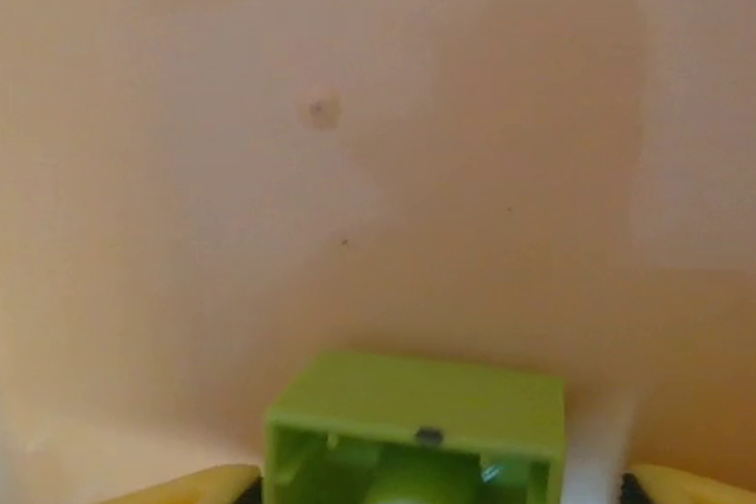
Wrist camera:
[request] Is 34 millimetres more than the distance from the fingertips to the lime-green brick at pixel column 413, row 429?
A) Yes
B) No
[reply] A
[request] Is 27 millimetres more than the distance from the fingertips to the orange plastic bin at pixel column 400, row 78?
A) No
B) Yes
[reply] A
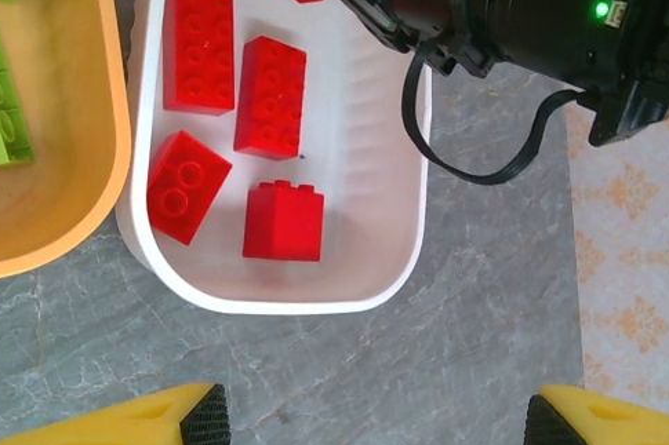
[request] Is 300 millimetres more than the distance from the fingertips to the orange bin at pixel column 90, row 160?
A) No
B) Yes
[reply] B
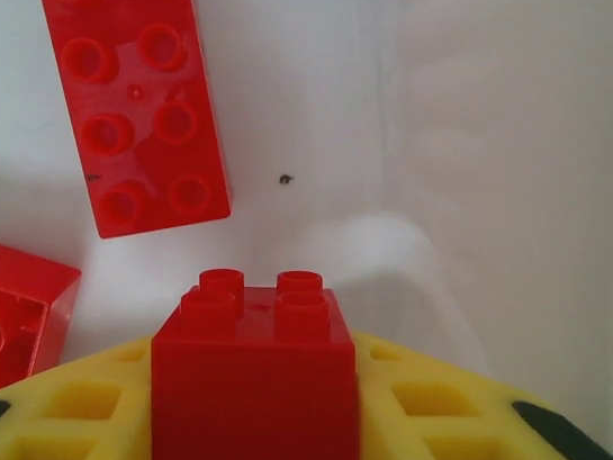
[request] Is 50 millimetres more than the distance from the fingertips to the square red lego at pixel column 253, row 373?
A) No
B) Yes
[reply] B
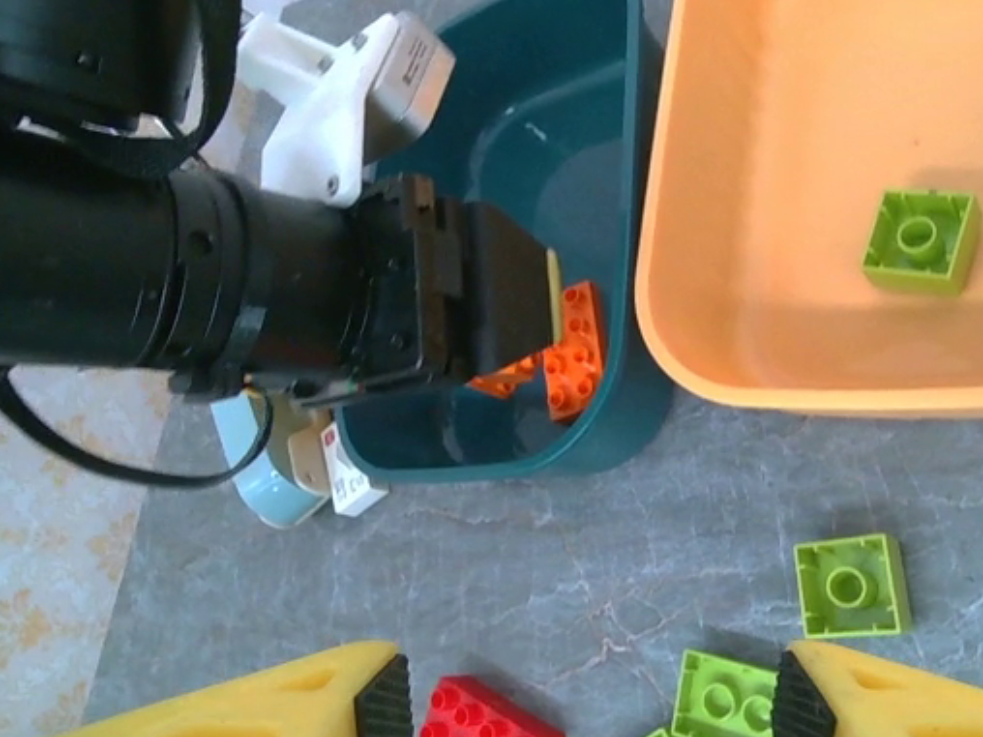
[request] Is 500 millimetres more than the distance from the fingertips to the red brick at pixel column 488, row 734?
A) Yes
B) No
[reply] A
